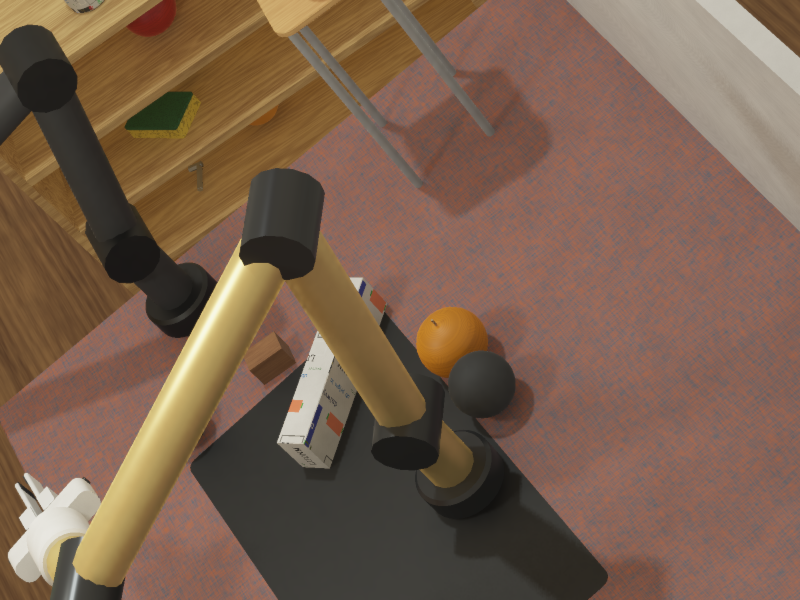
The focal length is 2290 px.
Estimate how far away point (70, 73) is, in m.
2.27
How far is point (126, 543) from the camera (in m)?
2.01
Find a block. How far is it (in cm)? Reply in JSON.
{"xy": [269, 358], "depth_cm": 242.3}
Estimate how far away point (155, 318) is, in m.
2.53
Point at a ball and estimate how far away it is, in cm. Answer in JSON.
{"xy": [481, 384], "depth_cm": 221.7}
